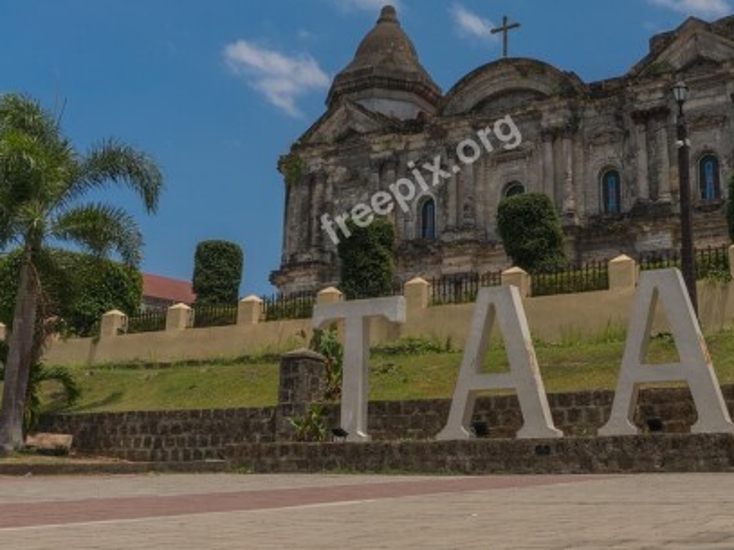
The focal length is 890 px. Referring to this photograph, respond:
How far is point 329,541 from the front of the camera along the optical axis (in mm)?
4656

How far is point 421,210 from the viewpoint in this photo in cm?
4079

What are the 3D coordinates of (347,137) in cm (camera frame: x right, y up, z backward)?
(-90, 664, -4320)

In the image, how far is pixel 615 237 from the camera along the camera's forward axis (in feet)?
112

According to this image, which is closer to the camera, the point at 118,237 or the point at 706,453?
the point at 706,453

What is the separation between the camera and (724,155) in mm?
33166

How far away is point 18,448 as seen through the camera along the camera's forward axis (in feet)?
65.2

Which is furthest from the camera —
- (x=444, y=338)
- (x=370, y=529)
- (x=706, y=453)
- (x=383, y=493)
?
(x=444, y=338)

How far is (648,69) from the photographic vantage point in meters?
35.4

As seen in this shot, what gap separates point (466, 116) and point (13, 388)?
25.0 metres

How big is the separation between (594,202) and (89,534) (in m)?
33.1

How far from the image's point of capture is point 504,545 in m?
4.15

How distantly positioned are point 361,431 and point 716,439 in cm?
583

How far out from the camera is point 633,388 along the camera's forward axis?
1228 cm

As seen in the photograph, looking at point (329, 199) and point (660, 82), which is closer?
point (660, 82)

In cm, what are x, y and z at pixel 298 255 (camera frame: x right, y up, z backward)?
(-314, 96, -4250)

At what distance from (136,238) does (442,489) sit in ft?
44.2

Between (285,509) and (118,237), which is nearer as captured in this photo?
(285,509)

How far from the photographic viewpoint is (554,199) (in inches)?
1437

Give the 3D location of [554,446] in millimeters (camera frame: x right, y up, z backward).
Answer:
(2620, -2381, -12290)

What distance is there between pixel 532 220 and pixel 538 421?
18.5 metres

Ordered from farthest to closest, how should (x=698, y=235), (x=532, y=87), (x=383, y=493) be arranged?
1. (x=532, y=87)
2. (x=698, y=235)
3. (x=383, y=493)

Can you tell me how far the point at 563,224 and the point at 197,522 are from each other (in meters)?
30.9
